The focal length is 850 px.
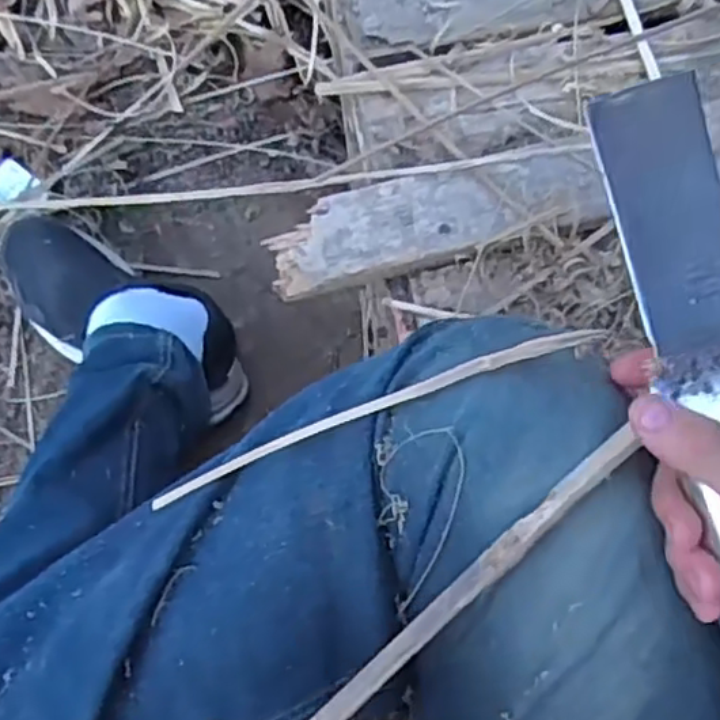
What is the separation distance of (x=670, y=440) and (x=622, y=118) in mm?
105

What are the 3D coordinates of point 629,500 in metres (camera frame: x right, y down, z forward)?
(0.097, 0.050, 0.296)

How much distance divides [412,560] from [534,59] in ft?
1.09

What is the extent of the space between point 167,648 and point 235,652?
0.098 ft

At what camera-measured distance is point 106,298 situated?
0.76 meters

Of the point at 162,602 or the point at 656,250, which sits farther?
the point at 162,602

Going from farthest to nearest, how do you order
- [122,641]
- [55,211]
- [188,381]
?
1. [55,211]
2. [188,381]
3. [122,641]

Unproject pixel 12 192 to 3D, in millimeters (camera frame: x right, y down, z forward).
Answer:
(-339, -163, 870)

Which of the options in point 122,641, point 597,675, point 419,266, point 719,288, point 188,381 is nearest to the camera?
point 719,288

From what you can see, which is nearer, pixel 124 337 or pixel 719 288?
pixel 719 288

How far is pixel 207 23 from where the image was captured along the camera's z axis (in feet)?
3.01

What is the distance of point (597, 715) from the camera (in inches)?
12.12

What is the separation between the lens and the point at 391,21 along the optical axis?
529 millimetres

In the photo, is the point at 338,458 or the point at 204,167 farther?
the point at 204,167

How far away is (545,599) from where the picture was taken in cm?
30.1

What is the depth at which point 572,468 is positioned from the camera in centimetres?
29.6

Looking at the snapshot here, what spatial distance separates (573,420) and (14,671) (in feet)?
0.93

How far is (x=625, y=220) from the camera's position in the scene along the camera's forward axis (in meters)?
0.28

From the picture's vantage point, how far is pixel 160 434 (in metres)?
0.67

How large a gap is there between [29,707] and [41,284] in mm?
495

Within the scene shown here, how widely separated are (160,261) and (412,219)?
1.506 feet

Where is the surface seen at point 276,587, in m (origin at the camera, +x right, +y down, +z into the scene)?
(-0.033, 0.092, 0.337)

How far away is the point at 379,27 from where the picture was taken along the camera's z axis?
52.9 cm
